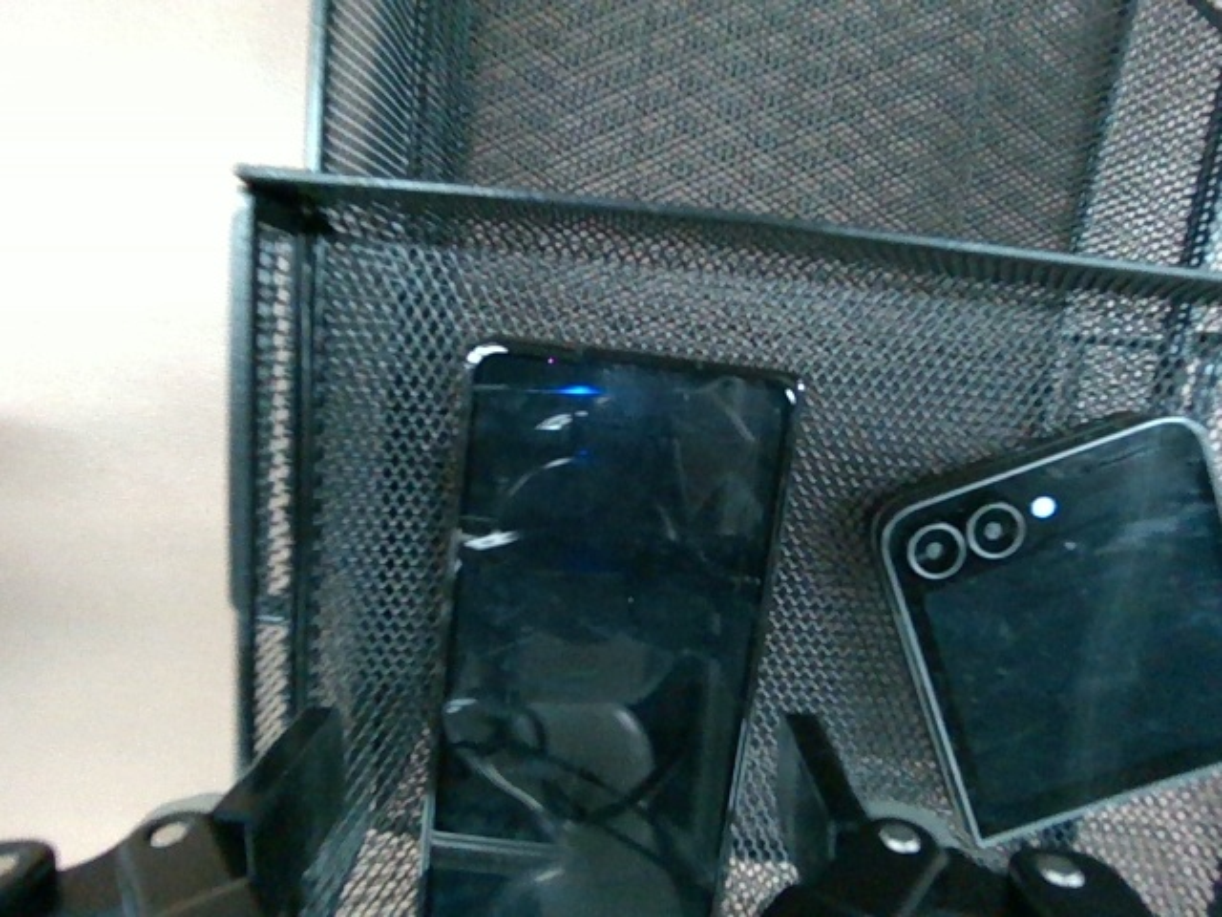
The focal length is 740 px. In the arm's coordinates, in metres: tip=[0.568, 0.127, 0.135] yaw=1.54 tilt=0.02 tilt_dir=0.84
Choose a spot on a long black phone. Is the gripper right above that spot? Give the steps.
Long black phone: pixel (611, 650)
Spot straight below the gripper: (567, 727)
Offset right in the picture ~ 0.010 m
Offset up in the picture ~ 0.017 m
Picture right, in the arm's axes = (cos(yaw), sin(yaw)) = (cos(1.54), sin(1.54)) = (0.031, 1.000)
Picture up, in the arm's axes = (-sin(yaw), cos(yaw)) = (-1.000, 0.031)
Move = offset right * picture right + offset up * picture up = 0.010 * (0.031, 1.000) + 0.017 * (-1.000, 0.031) = (-0.017, 0.011) m
New position = tip + move = (0.568, 0.127) + (-0.017, 0.011) = (0.551, 0.138) m
Distance to move = sqrt((-0.017)**2 + 0.011**2) = 0.02025 m
Lined up (within 0.02 m)? 0.02025 >= 0.02, so no
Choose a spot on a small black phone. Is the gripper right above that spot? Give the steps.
Small black phone: pixel (1079, 623)
Spot straight below the gripper: (567, 727)
Offset right in the picture ~ 0.111 m
Offset up in the picture ~ 0.023 m
Picture right, in the arm's axes = (cos(yaw), sin(yaw)) = (cos(1.54), sin(1.54)) = (0.031, 1.000)
Picture up, in the arm's axes = (-sin(yaw), cos(yaw)) = (-1.000, 0.031)
Move = offset right * picture right + offset up * picture up = 0.111 * (0.031, 1.000) + 0.023 * (-1.000, 0.031) = (-0.020, 0.112) m
New position = tip + move = (0.568, 0.127) + (-0.020, 0.112) = (0.548, 0.239) m
Distance to move = sqrt((-0.020)**2 + 0.112**2) = 0.114 m
Lined up (within 0.02 m)? 0.114 >= 0.02, so no
